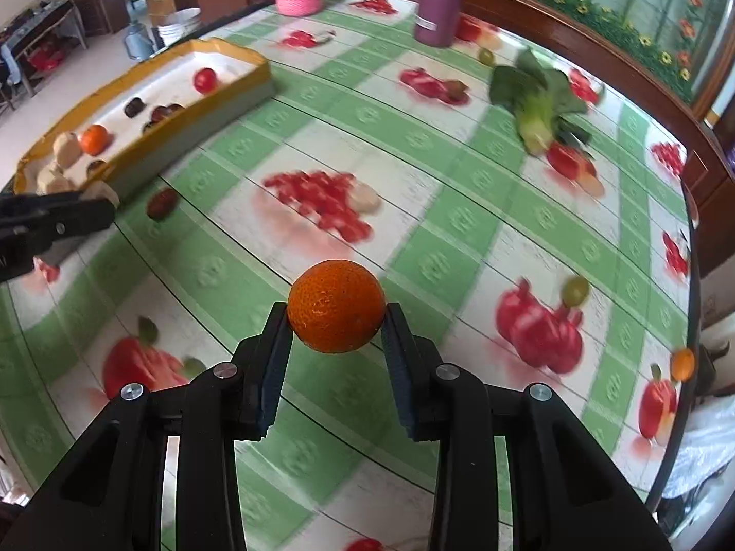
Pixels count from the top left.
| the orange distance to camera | 3.9 inches |
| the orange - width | 1.3 inches |
